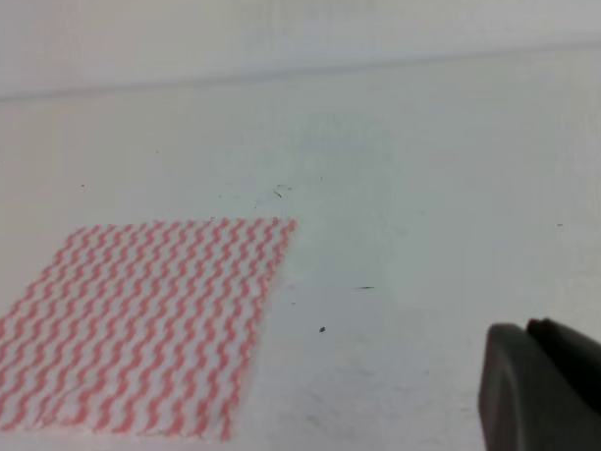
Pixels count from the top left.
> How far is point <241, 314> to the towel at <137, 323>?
Roughly 6.9 cm
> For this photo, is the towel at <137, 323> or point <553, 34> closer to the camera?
The towel at <137, 323>
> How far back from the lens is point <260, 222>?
Roughly 47.0 cm
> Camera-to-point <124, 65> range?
Roughly 78.6 cm
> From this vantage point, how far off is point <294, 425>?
Roughly 30.1 cm
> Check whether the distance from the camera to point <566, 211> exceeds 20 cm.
Yes
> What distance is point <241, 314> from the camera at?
Roughly 37.9 cm
